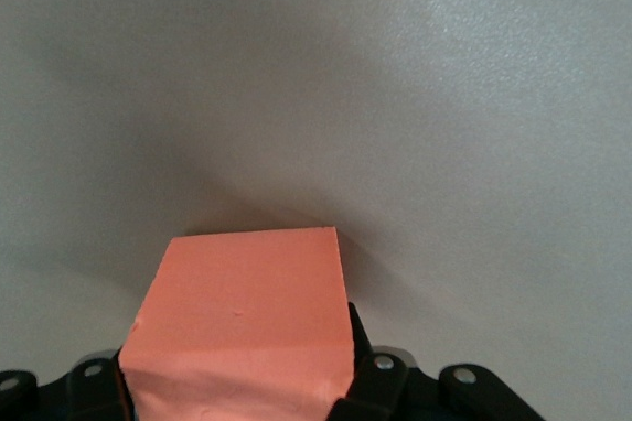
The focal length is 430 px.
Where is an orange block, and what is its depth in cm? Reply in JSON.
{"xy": [238, 343], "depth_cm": 10.8}
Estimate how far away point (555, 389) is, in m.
0.174
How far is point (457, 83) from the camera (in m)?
0.135
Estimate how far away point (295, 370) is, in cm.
10.6
